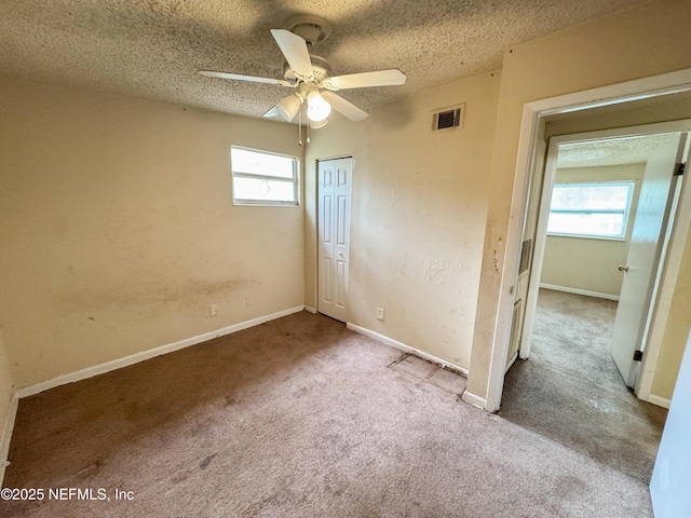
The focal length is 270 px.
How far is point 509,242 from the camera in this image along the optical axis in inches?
69.4

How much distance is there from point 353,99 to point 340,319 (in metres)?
2.43

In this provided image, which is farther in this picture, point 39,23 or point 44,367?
point 44,367

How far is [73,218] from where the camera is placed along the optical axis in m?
2.19

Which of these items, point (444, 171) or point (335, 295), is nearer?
point (444, 171)

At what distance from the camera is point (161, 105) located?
247 cm

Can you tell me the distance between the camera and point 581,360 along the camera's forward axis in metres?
2.70

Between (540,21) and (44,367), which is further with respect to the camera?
(44,367)

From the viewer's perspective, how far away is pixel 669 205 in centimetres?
201

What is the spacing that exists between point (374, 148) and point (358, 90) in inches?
23.0

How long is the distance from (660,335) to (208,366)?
364 cm

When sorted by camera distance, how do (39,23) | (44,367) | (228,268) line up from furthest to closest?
(228,268), (44,367), (39,23)

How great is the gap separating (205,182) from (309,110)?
176cm

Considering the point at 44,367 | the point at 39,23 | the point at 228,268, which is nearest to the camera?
the point at 39,23

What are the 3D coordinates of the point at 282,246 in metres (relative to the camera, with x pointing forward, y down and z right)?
(3.53, -0.16, -0.81)

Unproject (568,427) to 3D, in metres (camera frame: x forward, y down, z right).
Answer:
(1.86, 1.14, 1.51)

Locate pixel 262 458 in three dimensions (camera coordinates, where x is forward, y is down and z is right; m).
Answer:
(1.60, 1.16, -0.48)

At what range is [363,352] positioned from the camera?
9.10 feet

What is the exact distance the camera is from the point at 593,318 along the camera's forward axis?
3807 mm

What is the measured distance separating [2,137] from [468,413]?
3764 mm

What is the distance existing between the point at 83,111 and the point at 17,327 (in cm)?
171

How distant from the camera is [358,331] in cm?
320

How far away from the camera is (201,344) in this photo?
9.57 feet
